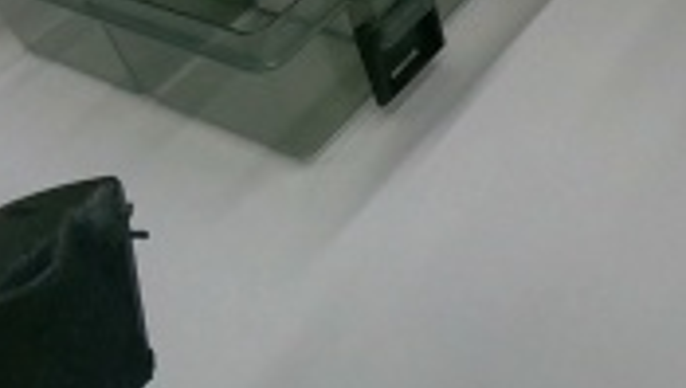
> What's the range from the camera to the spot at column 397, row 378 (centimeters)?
About 17.4 cm.
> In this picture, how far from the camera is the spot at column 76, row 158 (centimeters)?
I'd estimate 25.2 cm.
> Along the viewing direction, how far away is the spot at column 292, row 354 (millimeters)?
Maybe 185 mm.
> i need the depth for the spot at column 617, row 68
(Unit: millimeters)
221 mm.
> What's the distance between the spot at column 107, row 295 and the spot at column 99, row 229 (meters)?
Roughly 0.007 m in a straight line.
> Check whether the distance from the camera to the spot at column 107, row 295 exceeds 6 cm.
yes
